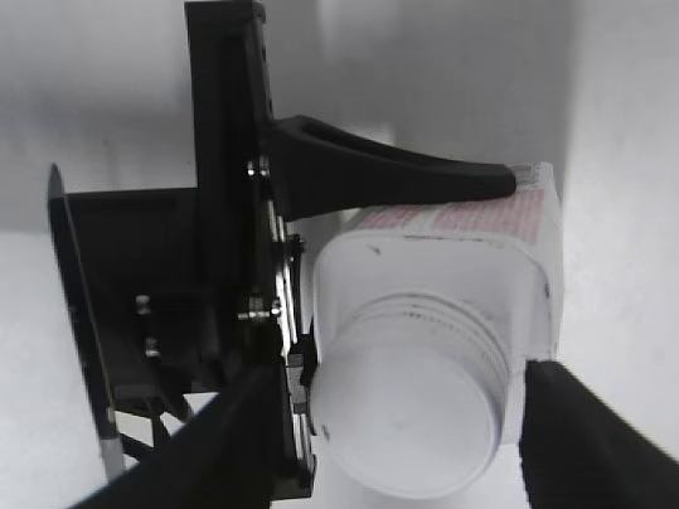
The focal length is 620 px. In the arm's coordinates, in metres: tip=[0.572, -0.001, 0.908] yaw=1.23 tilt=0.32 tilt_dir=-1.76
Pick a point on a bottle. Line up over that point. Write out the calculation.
Bottle: at (437, 299)
Going straight down, the gripper lands at: (403, 401)
Error right in the picture ≈ 0.001 m
Error up in the picture ≈ 0.012 m
Picture right, in the arm's axes = (cos(yaw), sin(yaw)) = (cos(1.23), sin(1.23)) = (0.334, 0.942)
Picture up, in the arm's axes = (-sin(yaw), cos(yaw)) = (-0.942, 0.334)
Move = error right × picture right + error up × picture up = 0.001 × (0.334, 0.942) + 0.012 × (-0.942, 0.334) = (-0.011, 0.005) m
Goal = tip + move = (0.572, -0.001) + (-0.011, 0.005) = (0.561, 0.004) m
Length of the move = √((-0.011)² + 0.005²) = 0.012 m
Lined up already (within 0.02 m)? 0.012 < 0.02, so yes
